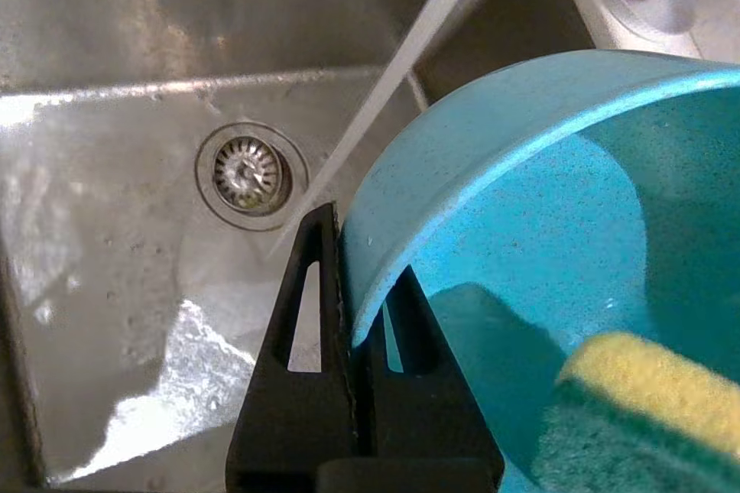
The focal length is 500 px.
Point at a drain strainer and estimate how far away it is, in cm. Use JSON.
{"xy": [251, 170], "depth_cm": 50.0}
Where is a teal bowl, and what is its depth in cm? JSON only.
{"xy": [570, 195], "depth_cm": 15.5}
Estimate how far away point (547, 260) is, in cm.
16.5
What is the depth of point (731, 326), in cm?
15.1
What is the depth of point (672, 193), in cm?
14.6
